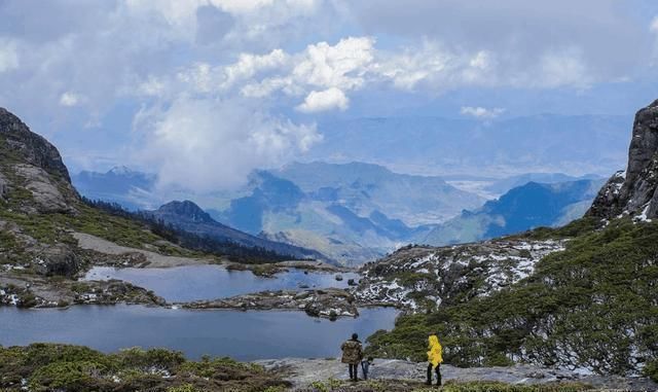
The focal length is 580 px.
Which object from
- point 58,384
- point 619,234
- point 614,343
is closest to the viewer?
point 58,384

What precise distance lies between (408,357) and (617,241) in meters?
28.6

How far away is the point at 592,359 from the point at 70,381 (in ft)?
109

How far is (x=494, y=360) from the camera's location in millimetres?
43844

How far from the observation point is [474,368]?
40031 mm

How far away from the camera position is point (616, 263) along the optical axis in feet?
172

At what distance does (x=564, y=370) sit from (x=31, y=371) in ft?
111

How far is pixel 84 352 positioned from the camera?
40250mm

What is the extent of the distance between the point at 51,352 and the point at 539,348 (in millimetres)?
34930

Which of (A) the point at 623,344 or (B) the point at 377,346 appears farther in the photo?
(B) the point at 377,346

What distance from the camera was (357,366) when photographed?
37469mm

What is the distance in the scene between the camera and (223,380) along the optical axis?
36062 millimetres

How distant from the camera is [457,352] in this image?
1845 inches

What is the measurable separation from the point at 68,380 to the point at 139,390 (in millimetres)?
4552

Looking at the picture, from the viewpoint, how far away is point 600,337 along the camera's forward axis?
1559 inches

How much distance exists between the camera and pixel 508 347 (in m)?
46.5

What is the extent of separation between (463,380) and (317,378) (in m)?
9.49

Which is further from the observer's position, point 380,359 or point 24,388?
point 380,359

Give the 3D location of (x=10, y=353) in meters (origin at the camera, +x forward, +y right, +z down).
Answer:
(41.19, -22.76, 11.25)

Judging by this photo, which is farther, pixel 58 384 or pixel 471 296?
pixel 471 296

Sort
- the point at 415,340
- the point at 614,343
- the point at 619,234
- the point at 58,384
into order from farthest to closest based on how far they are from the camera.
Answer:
the point at 619,234 → the point at 415,340 → the point at 614,343 → the point at 58,384

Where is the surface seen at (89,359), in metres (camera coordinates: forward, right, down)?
(38.88, -16.14, 11.04)

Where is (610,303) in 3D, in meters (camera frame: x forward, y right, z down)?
(44.91, 21.93, 8.34)
